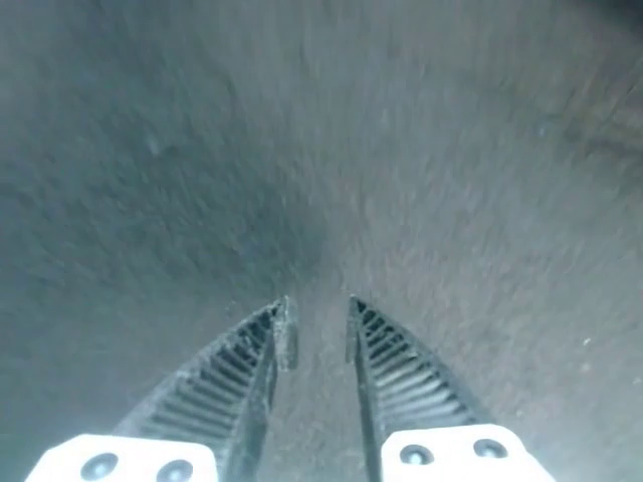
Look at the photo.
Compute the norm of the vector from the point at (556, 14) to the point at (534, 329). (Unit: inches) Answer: It comes to 4.3 in.
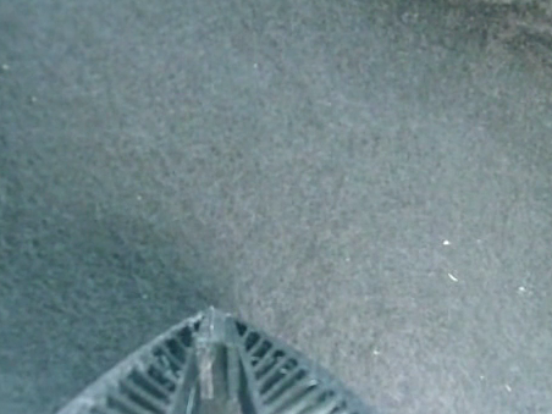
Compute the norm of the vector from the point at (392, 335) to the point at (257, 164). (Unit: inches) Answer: It comes to 2.3 in.
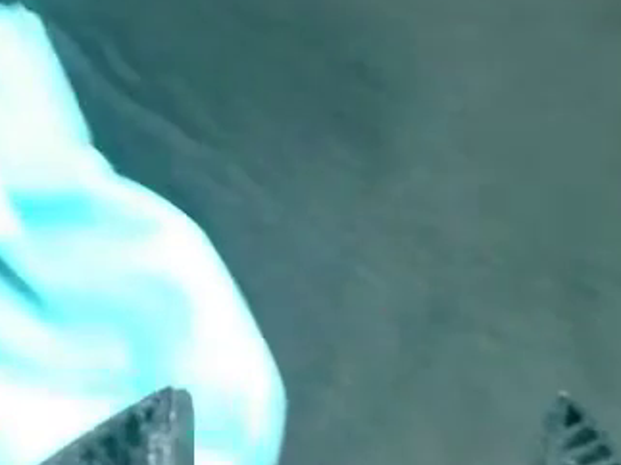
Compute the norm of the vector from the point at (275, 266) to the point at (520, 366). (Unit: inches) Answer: It comes to 2.2 in.
